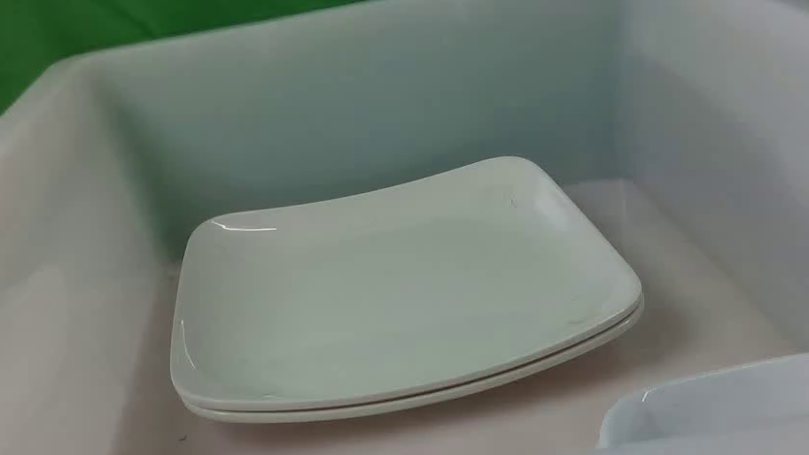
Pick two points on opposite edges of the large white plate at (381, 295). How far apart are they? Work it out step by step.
Actual size ~ 22.6 cm
Opposite edges: (173, 335), (608, 243)
Apparent size = sqrt((608 - 173)**2 + (335 - 243)**2) = 445 px
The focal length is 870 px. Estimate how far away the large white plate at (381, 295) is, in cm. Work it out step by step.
Distance from the camera = focal length * actual size / apparent size = 870 * 22.6 / 445 = 44.2 cm
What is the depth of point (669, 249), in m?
0.508
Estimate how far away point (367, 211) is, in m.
0.558
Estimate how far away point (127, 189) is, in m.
0.560
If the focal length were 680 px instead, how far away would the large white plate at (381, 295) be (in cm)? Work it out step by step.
Distance from the camera = focal length * actual size / apparent size = 680 * 22.6 / 445 = 34.5 cm
